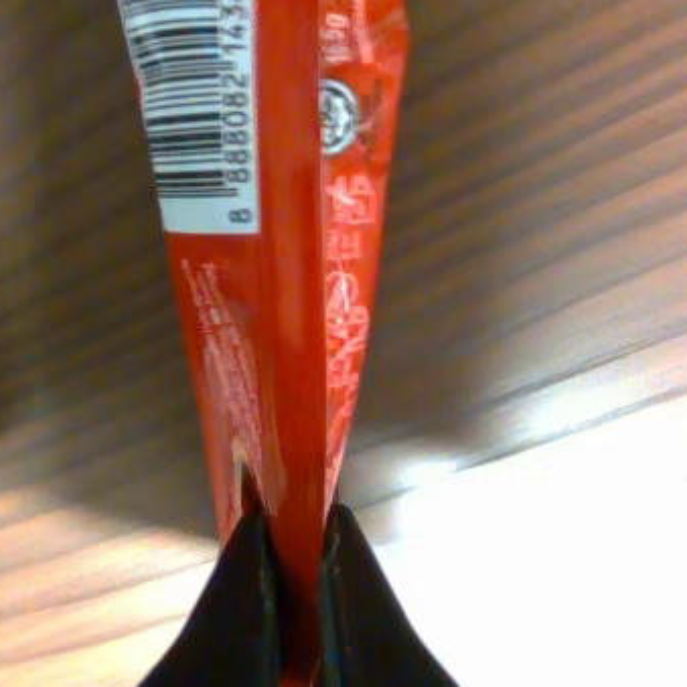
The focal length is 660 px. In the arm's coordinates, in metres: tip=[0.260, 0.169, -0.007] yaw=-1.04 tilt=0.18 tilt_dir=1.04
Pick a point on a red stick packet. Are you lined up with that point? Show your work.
Red stick packet: at (264, 43)
Spot straight below the gripper: (290, 541)
Error right in the picture ~ -0.001 m
Error up in the picture ~ 0.069 m
Picture right, in the arm's axes = (cos(yaw), sin(yaw)) = (cos(-1.04), sin(-1.04)) = (0.506, -0.862)
Picture up, in the arm's axes = (-sin(yaw), cos(yaw)) = (0.862, 0.506)
Move = error right * picture right + error up * picture up = -0.001 * (0.506, -0.862) + 0.069 * (0.862, 0.506) = (0.059, 0.036) m
New position = tip + move = (0.260, 0.169) + (0.059, 0.036) = (0.319, 0.205) m
Distance to move = sqrt(0.059**2 + 0.036**2) = 0.069 m
Lined up (within 0.02 m)? 0.069 >= 0.02, so no
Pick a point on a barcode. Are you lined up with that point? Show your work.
Barcode: at (183, 3)
Spot straight below the gripper: (290, 541)
Error right in the picture ~ -0.010 m
Error up in the picture ~ 0.073 m
Picture right, in the arm's axes = (cos(yaw), sin(yaw)) = (cos(-1.04), sin(-1.04)) = (0.506, -0.862)
Picture up, in the arm's axes = (-sin(yaw), cos(yaw)) = (0.862, 0.506)
Move = error right * picture right + error up * picture up = -0.010 * (0.506, -0.862) + 0.073 * (0.862, 0.506) = (0.058, 0.046) m
New position = tip + move = (0.260, 0.169) + (0.058, 0.046) = (0.318, 0.215) m
Distance to move = sqrt(0.058**2 + 0.046**2) = 0.074 m
Lined up (within 0.02 m)? 0.074 >= 0.02, so no
